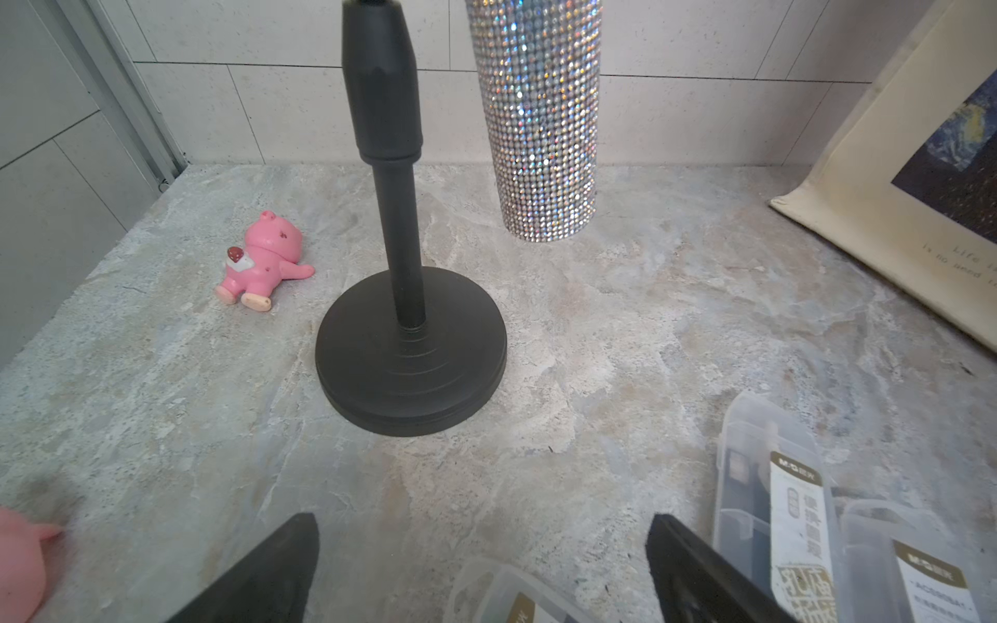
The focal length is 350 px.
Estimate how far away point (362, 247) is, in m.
0.270
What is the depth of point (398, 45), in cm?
11.5
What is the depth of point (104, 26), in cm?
28.3
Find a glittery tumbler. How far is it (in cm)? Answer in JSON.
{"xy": [535, 40], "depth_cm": 9.7}
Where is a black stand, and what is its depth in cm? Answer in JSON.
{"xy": [410, 360], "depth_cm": 19.3}
